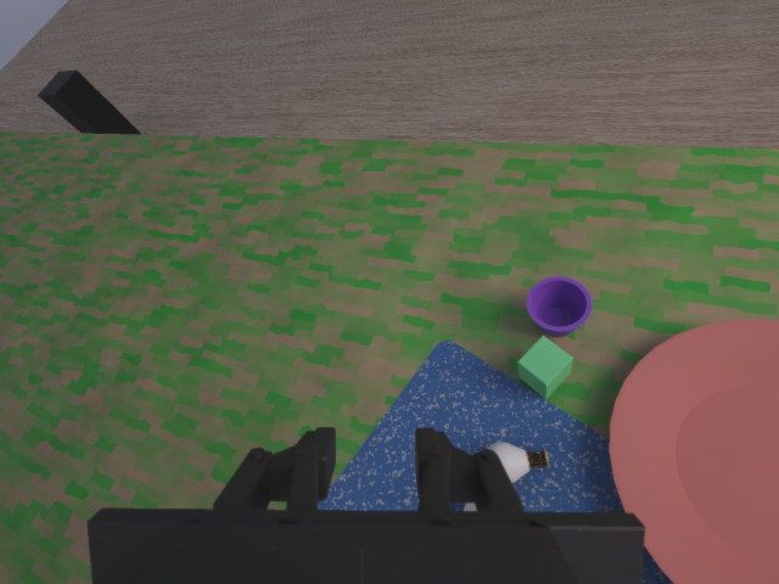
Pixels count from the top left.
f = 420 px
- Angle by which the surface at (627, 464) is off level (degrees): 27°
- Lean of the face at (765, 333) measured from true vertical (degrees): 63°
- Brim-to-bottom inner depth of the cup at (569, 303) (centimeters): 3.3 centimetres
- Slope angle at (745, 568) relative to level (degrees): 22°
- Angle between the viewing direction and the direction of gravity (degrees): 33°
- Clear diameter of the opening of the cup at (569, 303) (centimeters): 4.0 centimetres
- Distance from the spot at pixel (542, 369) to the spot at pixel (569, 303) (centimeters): 7.4 centimetres
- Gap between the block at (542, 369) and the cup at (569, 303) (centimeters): 0.7 centimetres
